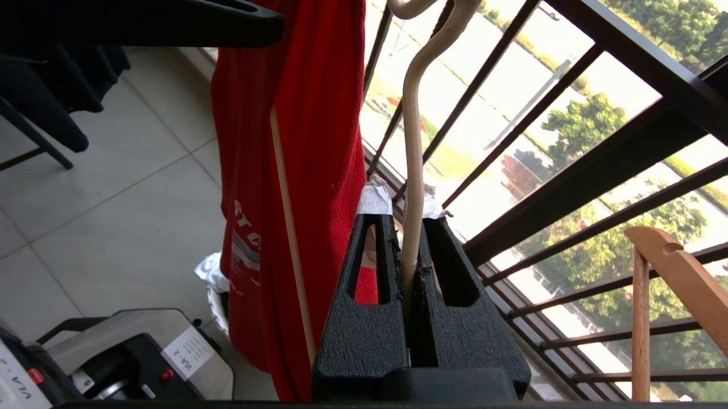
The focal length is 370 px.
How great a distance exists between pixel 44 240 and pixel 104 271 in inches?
8.92

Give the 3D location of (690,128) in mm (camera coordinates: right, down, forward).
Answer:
(488, -118, 542)

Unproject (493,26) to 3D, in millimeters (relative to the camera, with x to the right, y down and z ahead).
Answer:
(234, -328, 659)

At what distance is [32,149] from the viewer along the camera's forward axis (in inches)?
51.40

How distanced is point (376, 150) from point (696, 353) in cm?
89.7

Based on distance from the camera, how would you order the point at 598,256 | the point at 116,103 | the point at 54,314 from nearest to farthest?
the point at 598,256 < the point at 54,314 < the point at 116,103

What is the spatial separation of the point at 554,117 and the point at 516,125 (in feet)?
0.229

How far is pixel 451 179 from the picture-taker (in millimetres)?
987

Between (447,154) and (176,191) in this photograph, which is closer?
(447,154)

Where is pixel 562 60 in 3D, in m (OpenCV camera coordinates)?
(0.337, -0.249, 0.618)

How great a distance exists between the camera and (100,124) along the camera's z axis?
1.407 metres

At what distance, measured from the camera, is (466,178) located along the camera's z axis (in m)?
0.903

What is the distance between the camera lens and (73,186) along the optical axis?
4.221 feet

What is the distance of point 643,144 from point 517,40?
0.899ft

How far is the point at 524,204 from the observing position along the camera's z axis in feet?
2.740

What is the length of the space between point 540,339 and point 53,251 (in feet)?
5.040

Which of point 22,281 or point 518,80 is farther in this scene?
point 22,281

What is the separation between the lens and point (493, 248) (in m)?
1.002

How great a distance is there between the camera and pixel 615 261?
2.548ft

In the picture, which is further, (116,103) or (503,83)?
(116,103)

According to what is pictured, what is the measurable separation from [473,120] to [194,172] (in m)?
1.064

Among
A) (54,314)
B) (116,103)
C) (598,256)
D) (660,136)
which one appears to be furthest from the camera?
(116,103)

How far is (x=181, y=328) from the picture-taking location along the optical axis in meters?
0.963
